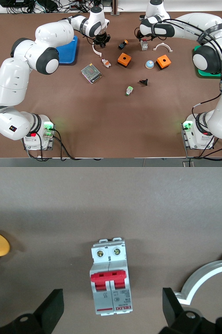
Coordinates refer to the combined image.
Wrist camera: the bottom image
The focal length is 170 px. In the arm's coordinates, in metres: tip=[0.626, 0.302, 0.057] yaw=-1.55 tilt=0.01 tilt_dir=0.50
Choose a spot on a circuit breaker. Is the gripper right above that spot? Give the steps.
Circuit breaker: pixel (111, 277)
Spot straight below the gripper: (113, 291)
Offset right in the image ≈ 0.000 m
Offset up in the image ≈ 0.021 m
Image right, in the arm's axes = (cos(yaw), sin(yaw)) = (cos(-1.55), sin(-1.55)) = (0.021, -1.000)
Image up, in the arm's axes = (-sin(yaw), cos(yaw)) = (1.000, 0.021)
Move = offset right × image right + offset up × image up = 0.000 × (0.021, -1.000) + 0.021 × (1.000, 0.021) = (0.021, 0.000) m
Goal = tip + move = (0.626, 0.302) + (0.021, 0.000) = (0.647, 0.302) m
Length of the move = √(0.021² + 0.000²) = 0.021 m
Lined up (within 0.02 m)? 0.021 ≥ 0.02, so no
